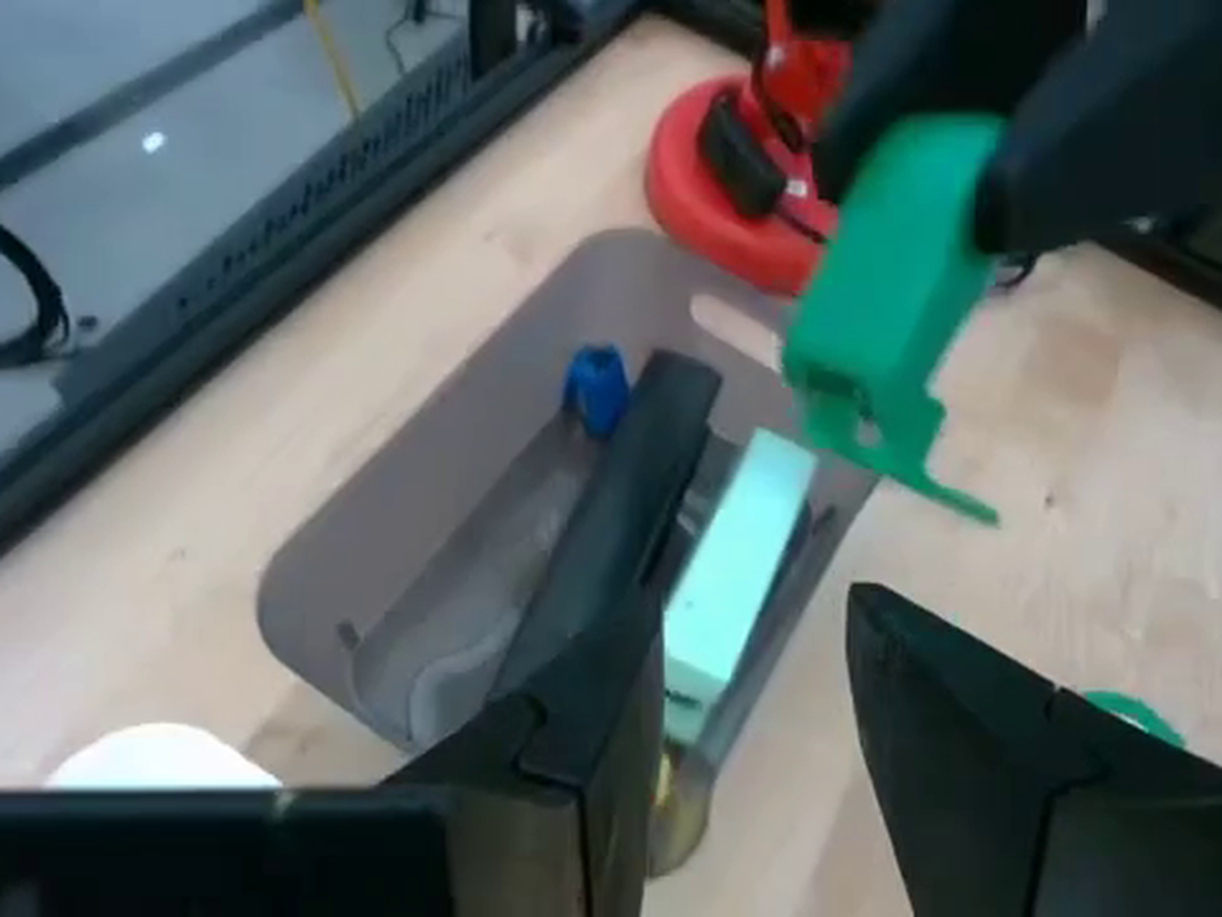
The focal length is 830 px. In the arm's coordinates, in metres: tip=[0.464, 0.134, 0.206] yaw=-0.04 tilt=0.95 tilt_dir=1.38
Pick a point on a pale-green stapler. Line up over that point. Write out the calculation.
Pale-green stapler: at (724, 566)
Where the gripper would land: (588, 851)
Offset right in the picture ≈ 0.035 m
Offset up in the picture ≈ 0.080 m
Picture right, in the arm's axes = (cos(yaw), sin(yaw)) = (cos(-0.04), sin(-0.04)) = (0.999, -0.040)
Picture up, in the arm's axes = (-sin(yaw), cos(yaw)) = (0.040, 0.999)
Move = offset right * picture right + offset up * picture up = 0.035 * (0.999, -0.040) + 0.080 * (0.040, 0.999) = (0.038, 0.079) m
Target = tip + move = (0.464, 0.134) + (0.038, 0.079) = (0.502, 0.213) m
Distance to move = sqrt(0.038^2 + 0.079^2) = 0.088 m
Already lined up (within 0.02 m)? 0.088 >= 0.02, so no
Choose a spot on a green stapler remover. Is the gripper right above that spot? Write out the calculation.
Green stapler remover: at (889, 281)
Where the gripper would land: (588, 851)
Offset right in the picture ≈ 0.007 m
Offset up in the picture ≈ 0.024 m
Picture right, in the arm's axes = (cos(yaw), sin(yaw)) = (cos(-0.04), sin(-0.04)) = (0.999, -0.040)
Picture up, in the arm's axes = (-sin(yaw), cos(yaw)) = (0.040, 0.999)
Move = offset right * picture right + offset up * picture up = 0.007 * (0.999, -0.040) + 0.024 * (0.040, 0.999) = (0.008, 0.024) m
Target = tip + move = (0.464, 0.134) + (0.008, 0.024) = (0.472, 0.158) m
Distance to move = sqrt(0.008^2 + 0.024^2) = 0.025 m
Lined up (within 0.02 m)? 0.025 >= 0.02, so no
